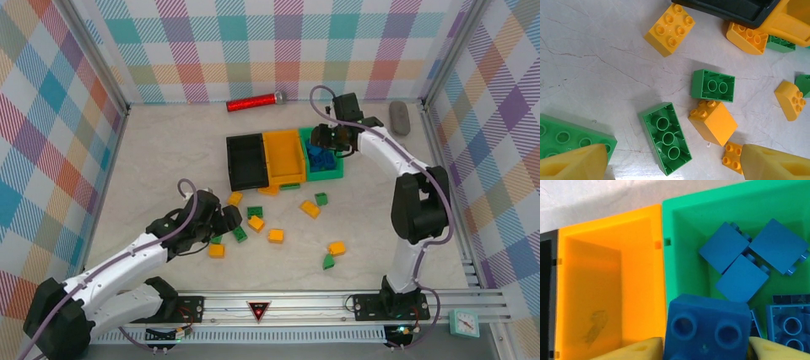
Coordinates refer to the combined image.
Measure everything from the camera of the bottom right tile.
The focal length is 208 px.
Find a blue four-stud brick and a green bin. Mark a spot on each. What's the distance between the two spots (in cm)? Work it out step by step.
Blue four-stud brick: pixel (706, 343), depth ≈ 7.8 cm
Green bin: pixel (746, 187), depth ≈ 14.3 cm
Gap in the image plane ≈ 8.9 cm
Depth gap = 14.3 - 7.8 = 6.5 cm
Distance = √(gap in the image plane² + depth gap²) = √(8.9² + 6.5²) = 11.0 cm
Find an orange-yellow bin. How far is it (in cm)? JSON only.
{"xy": [603, 280], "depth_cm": 24.3}
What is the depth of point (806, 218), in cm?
17.1
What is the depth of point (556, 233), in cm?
21.0
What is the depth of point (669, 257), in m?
0.158
